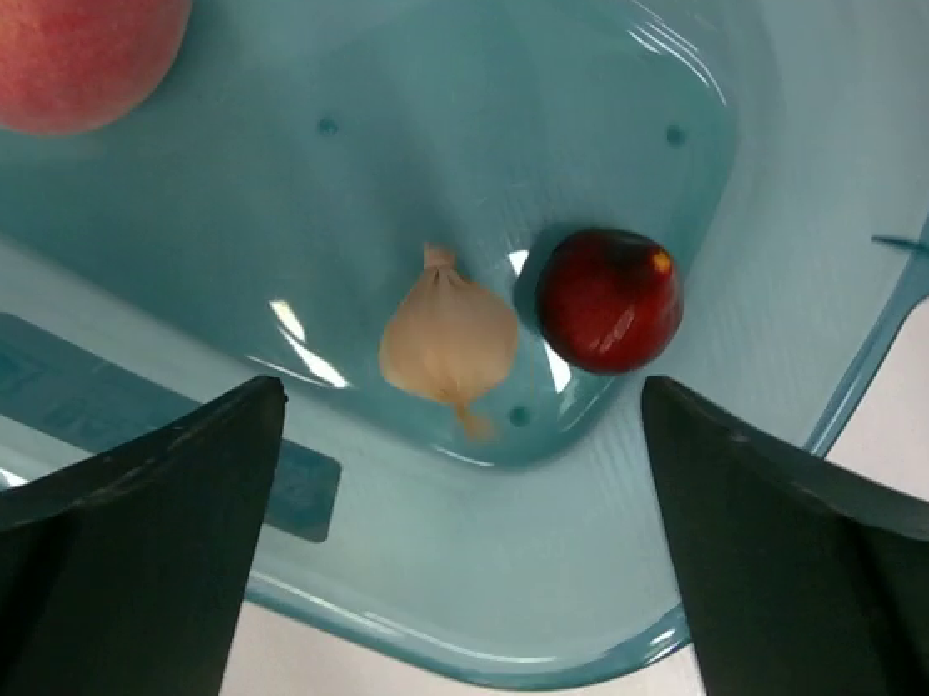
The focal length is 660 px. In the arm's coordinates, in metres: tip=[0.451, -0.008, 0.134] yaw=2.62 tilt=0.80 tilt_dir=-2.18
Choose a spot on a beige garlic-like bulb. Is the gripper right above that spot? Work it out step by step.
Beige garlic-like bulb: at (449, 344)
Spot straight below the gripper: (444, 342)
Error right in the image ≈ 0.001 m
Error up in the image ≈ 0.000 m
Image right, in the arm's axes = (cos(yaw), sin(yaw)) = (cos(2.62), sin(2.62)) = (-0.867, 0.498)
Image up, in the arm's axes = (-sin(yaw), cos(yaw)) = (-0.498, -0.867)
Move = error right × image right + error up × image up = 0.001 × (-0.867, 0.498) + 0.000 × (-0.498, -0.867) = (-0.001, 0.000) m
Target = tip + move = (0.451, -0.008) + (-0.001, 0.000) = (0.450, -0.008) m
Distance to move = √((-0.001)² + 0.000²) = 0.001 m
Lined up (within 0.02 m)? 0.001 < 0.02, so yes
